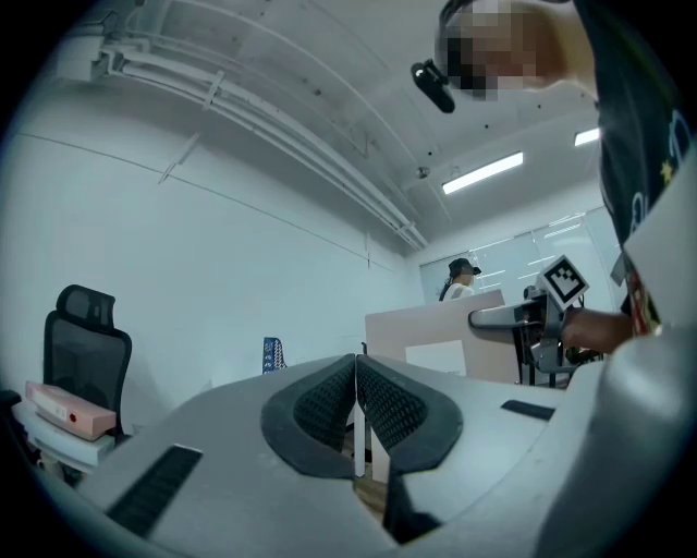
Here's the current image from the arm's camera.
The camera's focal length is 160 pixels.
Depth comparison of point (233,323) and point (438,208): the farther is point (438,208).
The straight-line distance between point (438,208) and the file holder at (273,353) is 373 cm.
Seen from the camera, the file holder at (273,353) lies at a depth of 98 cm.
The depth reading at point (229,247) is 109 cm.
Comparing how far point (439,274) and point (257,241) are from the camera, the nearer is point (257,241).
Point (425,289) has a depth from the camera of 302 cm.
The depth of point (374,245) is 260 cm.
